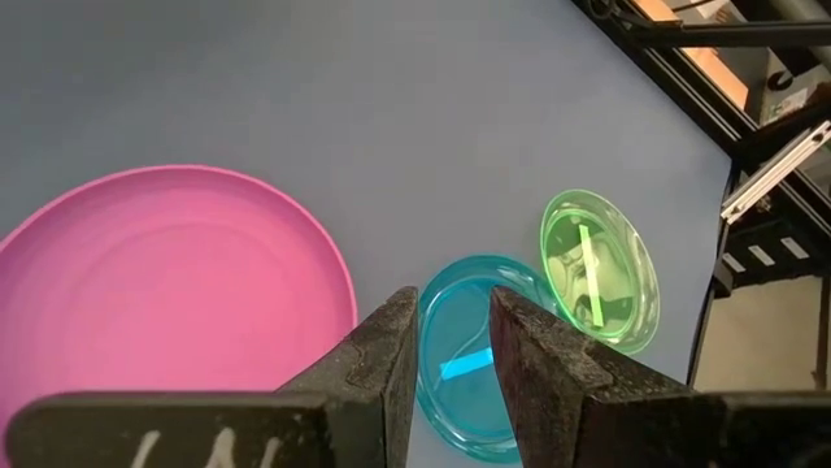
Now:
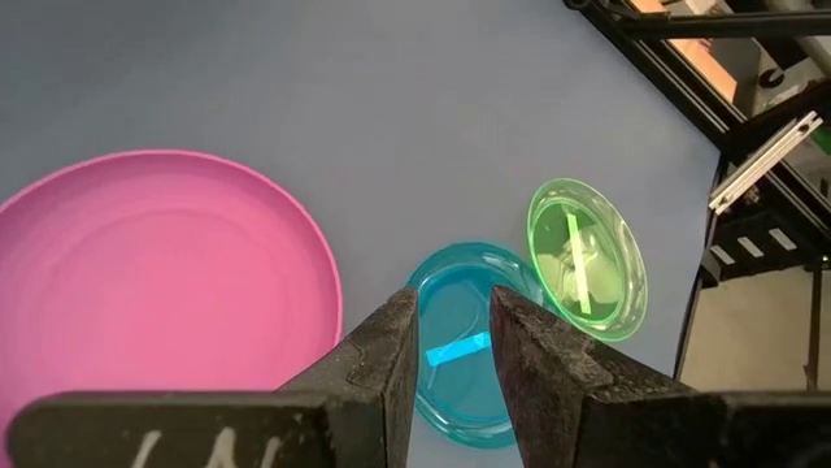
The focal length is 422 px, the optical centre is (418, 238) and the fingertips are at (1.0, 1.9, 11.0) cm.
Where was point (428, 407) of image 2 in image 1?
[444, 424]
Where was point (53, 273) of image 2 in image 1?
[74, 286]
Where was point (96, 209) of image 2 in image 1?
[114, 225]
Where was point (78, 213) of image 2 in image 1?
[96, 229]
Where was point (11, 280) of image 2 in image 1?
[33, 293]
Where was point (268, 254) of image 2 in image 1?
[282, 265]
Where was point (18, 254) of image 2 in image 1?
[40, 268]
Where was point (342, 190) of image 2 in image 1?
[354, 201]
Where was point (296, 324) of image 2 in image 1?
[311, 336]
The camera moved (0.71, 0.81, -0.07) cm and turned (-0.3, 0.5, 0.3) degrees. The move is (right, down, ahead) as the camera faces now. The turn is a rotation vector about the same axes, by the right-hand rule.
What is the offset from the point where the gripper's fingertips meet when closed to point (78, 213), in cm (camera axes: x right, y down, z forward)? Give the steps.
In image 1: (96, 229)
Lens distortion: small
Corrected for the turn = (96, 229) rotated by (0.3, -0.5, -0.3) degrees = (90, 228)
Disparity in y = 228 - 213 = 15 px
Pixels from centre = 228 - 238 = -10 px
Depth = (focal length * move down - pixels from centre * move ahead) / disparity = (422 * 0.81 - (-10) * (-0.07)) / 15 = (341.82 - 0.7) / 15 = 341.12 / 15 = 22.7 cm
Right of the camera ~ -18.6 cm
Down from the camera ~ -1.4 cm
From the fingertips = (right, down, depth) - fingertips = (-18.6, -1.4, 22.7) - (1.0, 1.9, 11.0) = (-19.6, -3.3, 11.7) cm
Between the fingers? no
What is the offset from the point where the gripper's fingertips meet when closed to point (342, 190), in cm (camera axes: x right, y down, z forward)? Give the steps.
In image 1: (354, 201)
Lens distortion: small
Corrected for the turn = (354, 201) rotated by (0.3, -0.5, -0.3) degrees = (350, 199)
Disparity in y = 199 - 190 = 9 px, too small to triangulate
Depth by eye ~ 31.8 cm
Right of the camera = (x - centre x) * depth / focal length = (342 - 418) * 31.8 / 422 = -5.7 cm
Down from the camera = (y - centre y) * depth / focal length = (190 - 238) * 31.8 / 422 = -3.6 cm
From the fingertips = (right, down, depth) - fingertips = (-5.7, -3.6, 31.8) - (1.0, 1.9, 11.0) = (-6.7, -5.5, 20.8) cm
Between the fingers? no
